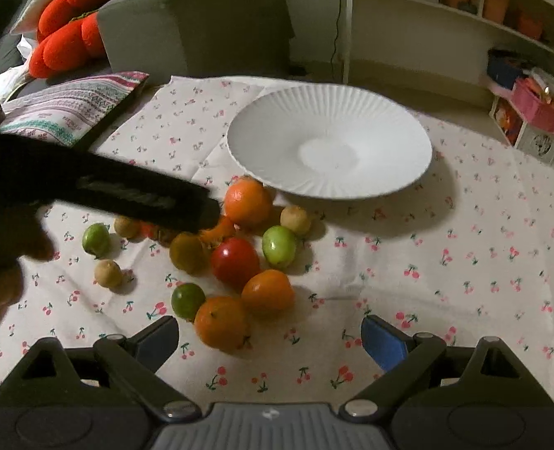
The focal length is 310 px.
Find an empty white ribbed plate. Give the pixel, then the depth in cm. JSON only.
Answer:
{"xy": [331, 144], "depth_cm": 33.4}

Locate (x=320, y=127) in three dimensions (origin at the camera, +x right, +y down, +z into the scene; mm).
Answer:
(51, -115, 346)

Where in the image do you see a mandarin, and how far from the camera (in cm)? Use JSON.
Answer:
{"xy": [249, 200], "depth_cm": 24.7}

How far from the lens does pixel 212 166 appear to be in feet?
1.079

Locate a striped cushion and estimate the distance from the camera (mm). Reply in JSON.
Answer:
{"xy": [69, 103], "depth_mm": 375}

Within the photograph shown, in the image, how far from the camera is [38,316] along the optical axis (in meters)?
0.213

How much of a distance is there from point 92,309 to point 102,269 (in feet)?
0.120

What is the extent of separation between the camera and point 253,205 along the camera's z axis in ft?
0.809

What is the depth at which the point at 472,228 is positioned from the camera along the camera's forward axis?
0.261m

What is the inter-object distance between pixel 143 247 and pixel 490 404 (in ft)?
0.902

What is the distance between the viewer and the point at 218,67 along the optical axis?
55.9 centimetres

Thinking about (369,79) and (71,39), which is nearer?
(71,39)

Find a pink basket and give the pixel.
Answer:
(540, 106)

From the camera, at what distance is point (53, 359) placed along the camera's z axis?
0.062 metres

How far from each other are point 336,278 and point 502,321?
0.150m

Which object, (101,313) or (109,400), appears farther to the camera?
(101,313)

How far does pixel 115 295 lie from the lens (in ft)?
0.753

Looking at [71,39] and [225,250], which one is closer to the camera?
[225,250]

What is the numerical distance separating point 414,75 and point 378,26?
265 mm

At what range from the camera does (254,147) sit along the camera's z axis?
0.989 ft

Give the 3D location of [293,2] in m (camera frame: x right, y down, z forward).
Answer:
(0.071, -0.877, 0.972)
